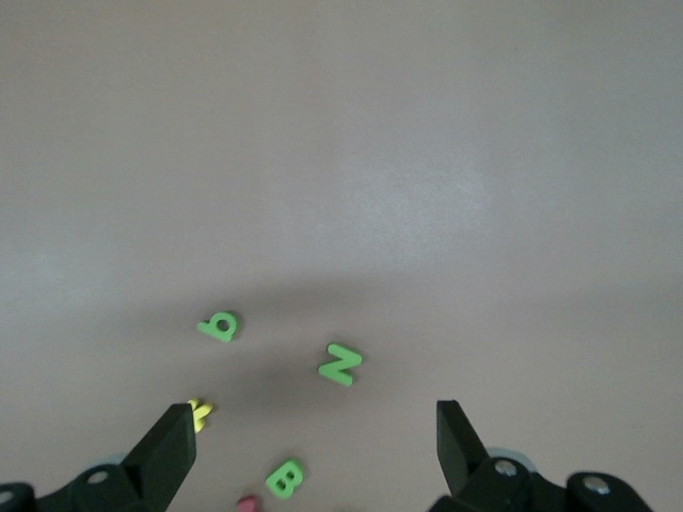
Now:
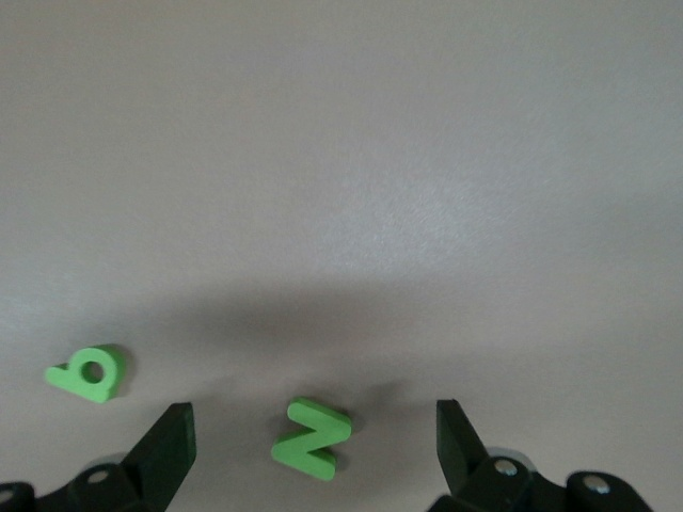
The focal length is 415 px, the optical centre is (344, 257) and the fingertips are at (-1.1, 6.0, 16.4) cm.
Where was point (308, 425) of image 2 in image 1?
[338, 356]
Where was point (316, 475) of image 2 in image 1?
[342, 383]
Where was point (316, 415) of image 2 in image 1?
[343, 351]
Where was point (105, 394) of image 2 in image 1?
[229, 337]
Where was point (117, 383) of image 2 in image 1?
[236, 331]
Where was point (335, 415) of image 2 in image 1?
[353, 354]
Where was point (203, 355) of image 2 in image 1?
[280, 317]
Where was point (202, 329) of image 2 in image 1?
[278, 302]
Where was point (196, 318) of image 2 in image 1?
[276, 298]
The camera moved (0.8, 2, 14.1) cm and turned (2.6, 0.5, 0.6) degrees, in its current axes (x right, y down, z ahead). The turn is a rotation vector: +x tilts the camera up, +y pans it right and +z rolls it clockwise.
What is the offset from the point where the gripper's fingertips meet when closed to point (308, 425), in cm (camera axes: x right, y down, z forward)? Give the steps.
In image 1: (338, 356)
Lens distortion: small
Without the rotation = (338, 356) rotated by (-2.6, -0.5, -0.6) degrees = (335, 376)
Shift in y = 376 - 425 = -49 px
Pixels from centre = 376 - 257 = 119 px
Depth = (focal length * move down - pixels from centre * move ahead) / shift = (415 * 2 - 119 * 14.1) / (-49) = (830 - 1677.9) / (-49) = -847.9 / (-49) = 17.3 cm
Right of the camera = (x - centre x) * depth / focal length = (308 - 344) * 17.3 / 415 = -1.5 cm
Down from the camera = (y - centre y) * depth / focal length = (425 - 257) * 17.3 / 415 = 7.0 cm
From the fingertips = (right, down, depth) - fingertips = (-1.5, 7.0, 17.3) - (-1.1, 6.0, 16.4) = (-0.4, 1.0, 0.9) cm
Between the fingers? maybe
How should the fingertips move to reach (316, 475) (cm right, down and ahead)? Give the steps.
In image 1: (342, 383)
Lens distortion: small
Without the rotation = (342, 383) rotated by (-2.6, -0.5, -0.6) degrees = (340, 404)
Shift in y = 404 - 475 = -71 px
Pixels from centre = 404 - 257 = 147 px
Depth = (focal length * move down - pixels from centre * move ahead) / shift = (415 * 2 - 147 * 14.1) / (-71) = (830 - 2072.7) / (-71) = -1242.7 / (-71) = 17.5 cm
Right of the camera = (x - centre x) * depth / focal length = (316 - 344) * 17.5 / 415 = -1.2 cm
Down from the camera = (y - centre y) * depth / focal length = (475 - 257) * 17.5 / 415 = 9.2 cm
From the fingertips = (right, down, depth) - fingertips = (-1.2, 9.2, 17.5) - (-1.1, 6.0, 16.4) = (-0.1, 3.2, 1.1) cm
Between the fingers? no
